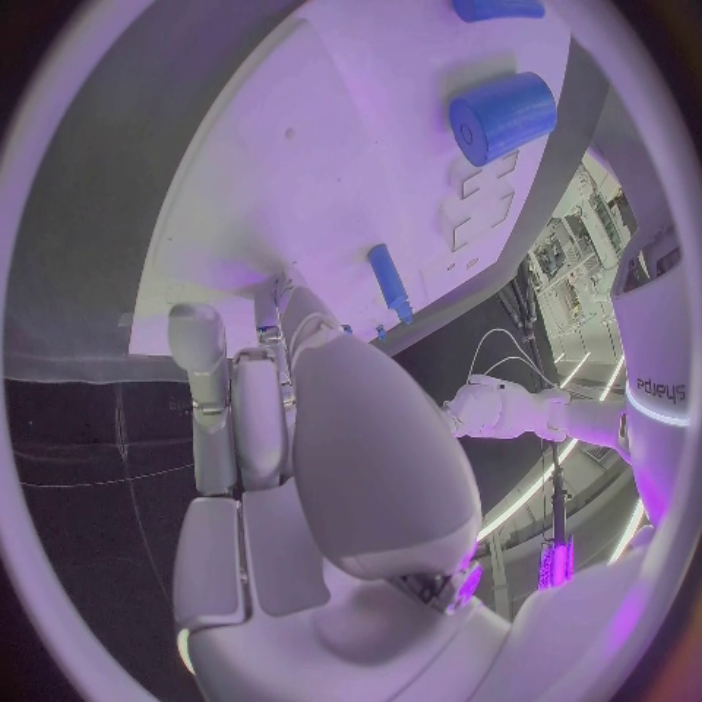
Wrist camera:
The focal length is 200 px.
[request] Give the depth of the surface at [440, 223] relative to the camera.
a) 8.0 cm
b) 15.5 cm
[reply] b
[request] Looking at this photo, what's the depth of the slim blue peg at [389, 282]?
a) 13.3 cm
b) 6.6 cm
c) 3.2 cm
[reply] a
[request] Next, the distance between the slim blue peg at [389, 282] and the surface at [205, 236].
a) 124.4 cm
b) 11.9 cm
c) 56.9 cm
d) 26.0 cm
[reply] b
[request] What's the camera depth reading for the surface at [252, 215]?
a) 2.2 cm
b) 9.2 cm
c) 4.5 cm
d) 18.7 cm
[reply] b
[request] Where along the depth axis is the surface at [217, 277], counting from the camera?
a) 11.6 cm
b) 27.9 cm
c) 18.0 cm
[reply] a
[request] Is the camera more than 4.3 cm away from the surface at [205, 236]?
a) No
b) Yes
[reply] b
